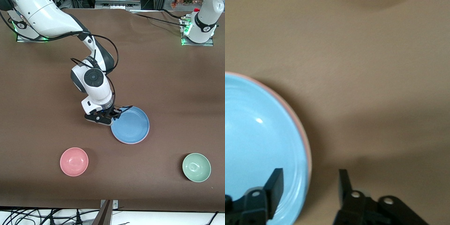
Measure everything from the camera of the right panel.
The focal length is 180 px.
sideways offset the sky-blue plate at pixel (x=233, y=149) vs gripper
(Unit: millimeters) Leave out the unit. Positive means right.
Answer:
-106
For the gripper to line up with the sky-blue plate at pixel (x=233, y=149), what vertical move in the end effector's frame is needed, in millimeters? Leave out the unit. Use signs: + is down.
Answer:
-4
How far does the hand have to reach forward to get level with the sky-blue plate at pixel (x=233, y=149), in millimeters? Leave out the unit.
Answer:
74
